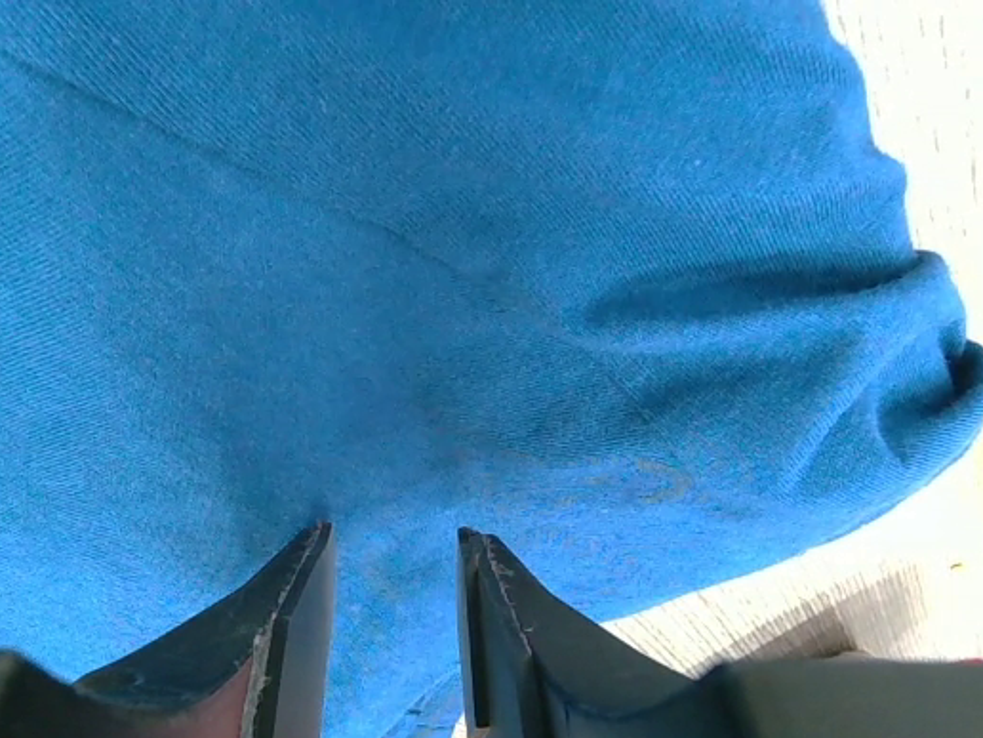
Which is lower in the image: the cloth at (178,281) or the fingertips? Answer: The fingertips.
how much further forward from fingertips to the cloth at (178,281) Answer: 0.4 inches.
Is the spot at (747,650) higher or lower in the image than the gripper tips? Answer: Lower.
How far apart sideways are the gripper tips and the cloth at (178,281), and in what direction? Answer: Left: 1.3 inches.
